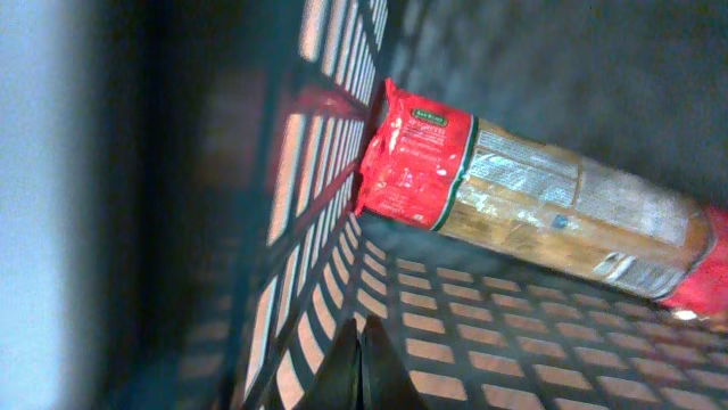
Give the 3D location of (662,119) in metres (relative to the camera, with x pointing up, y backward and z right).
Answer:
(0.076, -0.320, 0.260)

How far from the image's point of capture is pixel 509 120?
325mm

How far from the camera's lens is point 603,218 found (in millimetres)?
283

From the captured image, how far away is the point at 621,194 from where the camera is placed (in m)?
0.290

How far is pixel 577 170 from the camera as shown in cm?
28.8

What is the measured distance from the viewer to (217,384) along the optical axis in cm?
8.5

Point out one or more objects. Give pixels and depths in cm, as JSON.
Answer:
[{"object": "red-ended packet", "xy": [535, 199], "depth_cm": 27.9}]

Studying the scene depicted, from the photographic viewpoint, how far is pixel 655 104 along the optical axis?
1.043 ft

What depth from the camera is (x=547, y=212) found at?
0.920ft

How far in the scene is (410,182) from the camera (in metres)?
0.277
